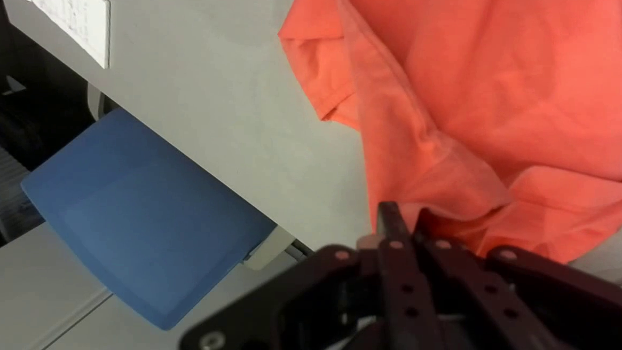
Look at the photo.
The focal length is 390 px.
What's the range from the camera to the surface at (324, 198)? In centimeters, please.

Roughly 53.3 centimeters.

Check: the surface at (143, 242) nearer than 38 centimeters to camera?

No.

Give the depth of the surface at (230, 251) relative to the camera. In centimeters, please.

Roughly 83.5 centimeters.

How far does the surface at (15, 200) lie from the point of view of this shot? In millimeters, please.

Roughly 1651 millimeters.

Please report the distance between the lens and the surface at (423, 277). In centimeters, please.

Roughly 10.1 centimeters.

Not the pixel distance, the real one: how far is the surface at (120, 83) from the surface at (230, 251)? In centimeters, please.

Roughly 38.6 centimeters.

